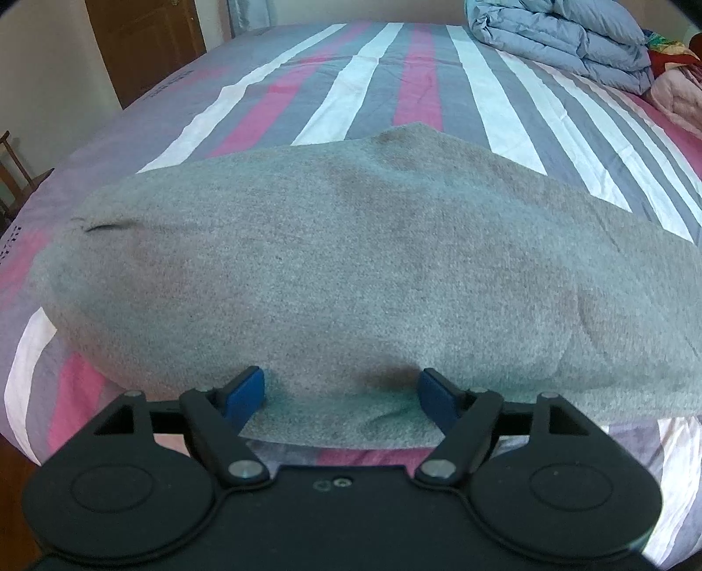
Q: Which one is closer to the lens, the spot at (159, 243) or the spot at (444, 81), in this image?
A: The spot at (159, 243)
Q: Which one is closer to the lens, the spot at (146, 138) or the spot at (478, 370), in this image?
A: The spot at (478, 370)
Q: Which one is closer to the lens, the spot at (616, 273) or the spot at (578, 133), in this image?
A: The spot at (616, 273)
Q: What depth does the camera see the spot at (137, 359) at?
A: 166 mm
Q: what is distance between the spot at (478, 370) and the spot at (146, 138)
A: 530 mm
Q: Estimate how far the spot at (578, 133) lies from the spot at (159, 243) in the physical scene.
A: 500 mm
